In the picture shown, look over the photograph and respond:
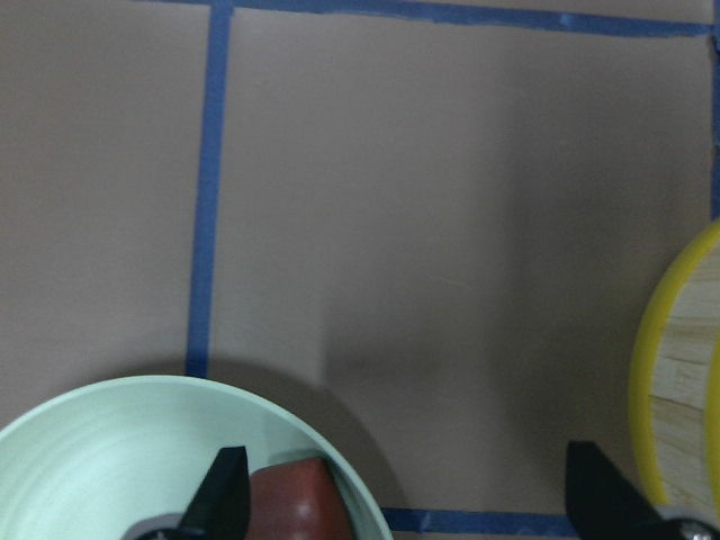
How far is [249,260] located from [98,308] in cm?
7.4

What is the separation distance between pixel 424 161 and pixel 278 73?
0.264 feet

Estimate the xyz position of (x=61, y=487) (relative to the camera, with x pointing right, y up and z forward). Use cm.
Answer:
(-13.8, -9.8, 23.4)

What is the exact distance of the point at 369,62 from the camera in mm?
249

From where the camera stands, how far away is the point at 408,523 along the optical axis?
0.809 feet

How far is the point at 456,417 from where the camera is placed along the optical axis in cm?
24.5

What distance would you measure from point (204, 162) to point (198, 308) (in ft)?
0.225

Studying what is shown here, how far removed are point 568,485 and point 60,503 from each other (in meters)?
0.219

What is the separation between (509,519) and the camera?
0.809 ft

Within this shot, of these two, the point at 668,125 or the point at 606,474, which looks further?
the point at 668,125

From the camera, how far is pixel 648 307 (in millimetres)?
248

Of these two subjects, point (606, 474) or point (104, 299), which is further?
point (104, 299)

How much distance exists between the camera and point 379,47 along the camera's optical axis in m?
0.249

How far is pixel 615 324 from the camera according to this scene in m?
0.248

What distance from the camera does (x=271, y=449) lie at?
0.237m

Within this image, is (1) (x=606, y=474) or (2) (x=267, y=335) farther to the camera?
(2) (x=267, y=335)

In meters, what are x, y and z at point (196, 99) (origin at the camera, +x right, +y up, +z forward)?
(-0.082, 0.080, 0.248)

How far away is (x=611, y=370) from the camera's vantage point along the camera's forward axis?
248 mm

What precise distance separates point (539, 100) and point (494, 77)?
24 mm

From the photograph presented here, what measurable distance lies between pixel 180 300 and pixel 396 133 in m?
0.128

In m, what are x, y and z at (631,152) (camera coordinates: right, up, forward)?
(0.125, 0.056, 0.249)
